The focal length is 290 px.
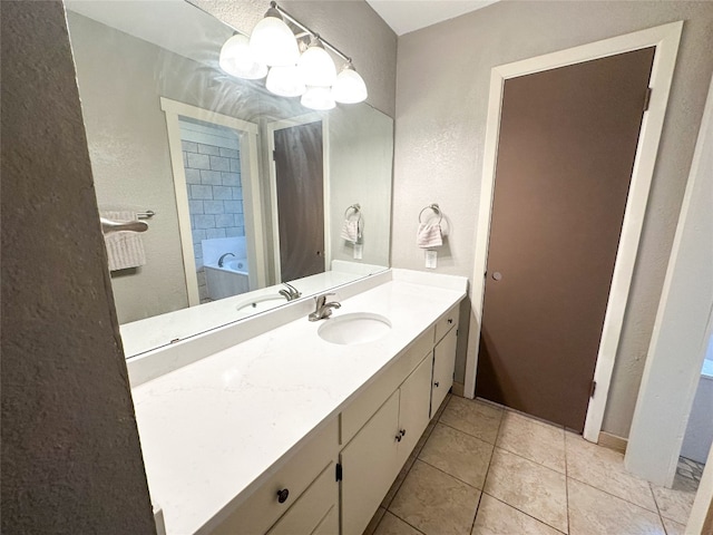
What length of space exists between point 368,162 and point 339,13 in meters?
0.74

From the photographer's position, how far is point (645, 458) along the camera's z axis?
1420 mm

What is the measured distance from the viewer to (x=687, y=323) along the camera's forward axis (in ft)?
4.11

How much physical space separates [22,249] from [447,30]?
84.2 inches

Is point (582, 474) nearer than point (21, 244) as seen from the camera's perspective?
No

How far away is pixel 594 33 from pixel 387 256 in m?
1.54

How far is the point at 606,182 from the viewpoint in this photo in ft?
4.66

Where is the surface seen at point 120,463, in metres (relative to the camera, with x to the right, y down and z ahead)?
(-0.28, 0.24, 0.35)

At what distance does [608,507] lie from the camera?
4.24ft

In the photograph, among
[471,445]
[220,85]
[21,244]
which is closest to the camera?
[21,244]

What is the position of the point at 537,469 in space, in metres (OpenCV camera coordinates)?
(0.91, 1.02, 1.47)

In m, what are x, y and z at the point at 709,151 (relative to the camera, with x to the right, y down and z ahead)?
(1.38, -0.46, 1.15)

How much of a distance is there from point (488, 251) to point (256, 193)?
1340mm

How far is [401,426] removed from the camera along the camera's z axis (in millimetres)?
1247

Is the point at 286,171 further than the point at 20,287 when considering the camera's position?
Yes

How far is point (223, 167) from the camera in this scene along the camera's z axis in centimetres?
108

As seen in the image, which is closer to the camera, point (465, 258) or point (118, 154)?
point (118, 154)

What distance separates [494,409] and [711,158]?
5.30ft

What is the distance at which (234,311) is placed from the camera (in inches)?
45.5

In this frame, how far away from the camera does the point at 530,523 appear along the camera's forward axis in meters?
1.22

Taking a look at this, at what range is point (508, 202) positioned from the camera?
1658 mm

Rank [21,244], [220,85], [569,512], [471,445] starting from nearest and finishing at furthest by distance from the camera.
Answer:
1. [21,244]
2. [220,85]
3. [569,512]
4. [471,445]

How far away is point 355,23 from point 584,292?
1843 mm
